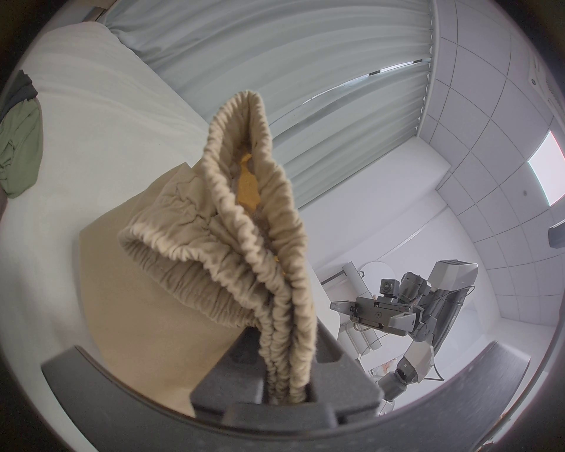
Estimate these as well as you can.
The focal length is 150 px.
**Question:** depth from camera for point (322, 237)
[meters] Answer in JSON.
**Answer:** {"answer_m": 2.1}

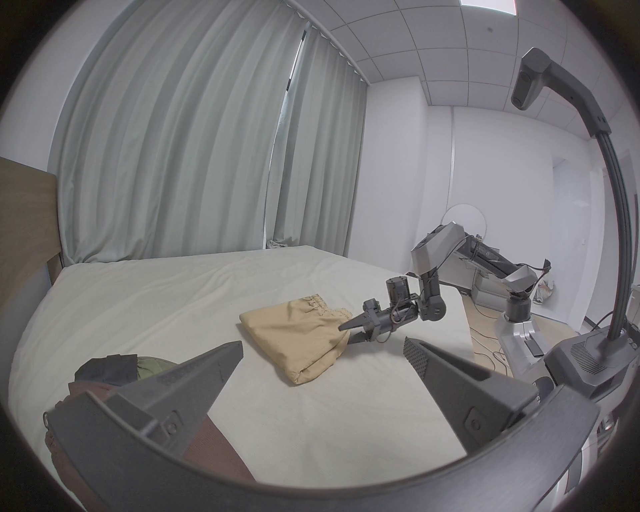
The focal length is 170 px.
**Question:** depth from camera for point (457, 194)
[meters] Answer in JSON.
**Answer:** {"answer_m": 2.1}

